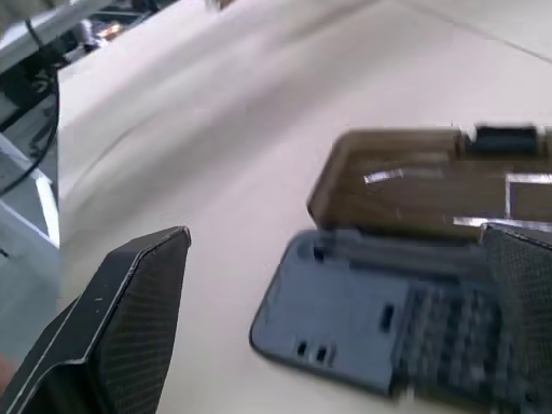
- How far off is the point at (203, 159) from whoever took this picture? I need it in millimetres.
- 361 mm
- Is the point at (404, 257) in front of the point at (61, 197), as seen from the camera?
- yes
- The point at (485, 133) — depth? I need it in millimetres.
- 254 mm
